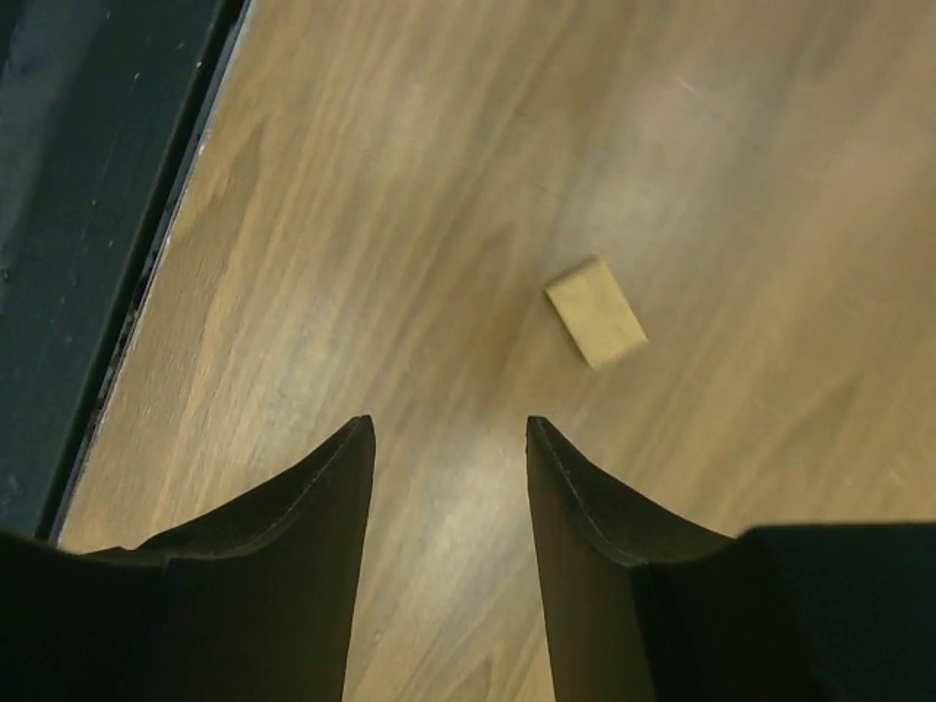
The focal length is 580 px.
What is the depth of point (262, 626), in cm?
7.1
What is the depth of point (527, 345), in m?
0.210
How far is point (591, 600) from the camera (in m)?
0.067
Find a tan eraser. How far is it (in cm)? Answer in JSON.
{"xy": [593, 307], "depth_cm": 19.8}
